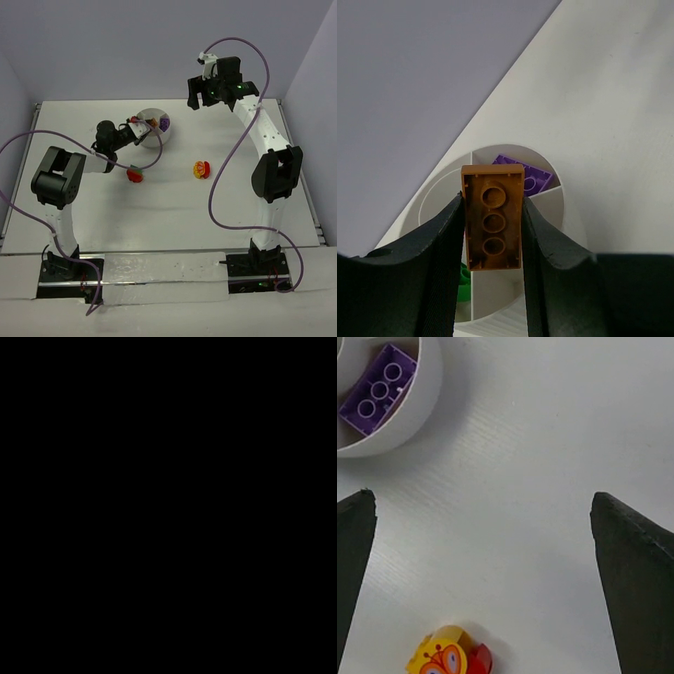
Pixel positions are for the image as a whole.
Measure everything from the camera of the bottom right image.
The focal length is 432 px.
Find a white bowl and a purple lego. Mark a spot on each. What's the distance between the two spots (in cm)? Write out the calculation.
White bowl: pixel (400, 430), depth ~ 32.1 cm
Purple lego: pixel (379, 387), depth ~ 31.1 cm
Difference across the image ~ 3.3 cm
Depth difference = 32.1 - 31.1 = 1.0 cm
Total distance = sqrt(difference across the image**2 + depth difference**2) = sqrt(3.3**2 + 1.0**2) = 3.4 cm
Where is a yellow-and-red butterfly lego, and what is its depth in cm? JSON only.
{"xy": [449, 670], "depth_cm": 33.7}
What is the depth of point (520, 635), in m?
0.364
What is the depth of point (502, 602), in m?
0.367
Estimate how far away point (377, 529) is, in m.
0.384
